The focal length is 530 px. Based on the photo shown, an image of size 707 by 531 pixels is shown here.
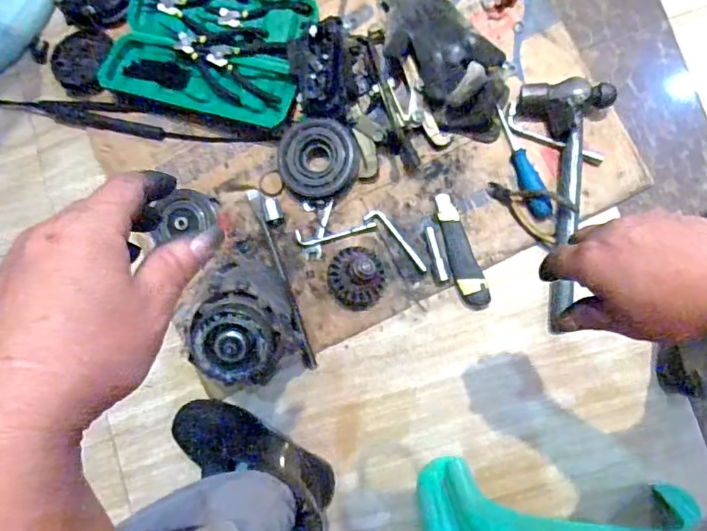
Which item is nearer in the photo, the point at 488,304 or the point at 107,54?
the point at 488,304

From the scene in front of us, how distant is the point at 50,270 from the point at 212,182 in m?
0.60

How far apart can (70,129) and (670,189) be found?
2.940 feet

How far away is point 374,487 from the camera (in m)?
0.74

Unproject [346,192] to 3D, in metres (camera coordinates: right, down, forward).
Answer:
(-0.011, -0.106, 0.765)

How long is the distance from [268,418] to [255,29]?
1.870ft

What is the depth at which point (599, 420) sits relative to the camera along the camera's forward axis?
70.2cm

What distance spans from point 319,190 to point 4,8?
575mm

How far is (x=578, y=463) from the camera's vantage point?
0.71m

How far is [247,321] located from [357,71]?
39.9cm

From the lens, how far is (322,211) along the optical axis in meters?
0.77

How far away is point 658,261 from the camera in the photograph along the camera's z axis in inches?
11.55

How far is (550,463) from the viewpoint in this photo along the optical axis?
71.4 cm

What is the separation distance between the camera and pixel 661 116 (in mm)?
710

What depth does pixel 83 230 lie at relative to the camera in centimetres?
22.4

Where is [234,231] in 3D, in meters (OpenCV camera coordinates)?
(-0.175, -0.049, 0.777)

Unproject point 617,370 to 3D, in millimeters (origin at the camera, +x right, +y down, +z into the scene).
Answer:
(348, 139, 693)

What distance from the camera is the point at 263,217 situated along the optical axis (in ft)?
2.53

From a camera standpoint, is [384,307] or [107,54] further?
[107,54]

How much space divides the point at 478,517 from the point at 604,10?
0.68m
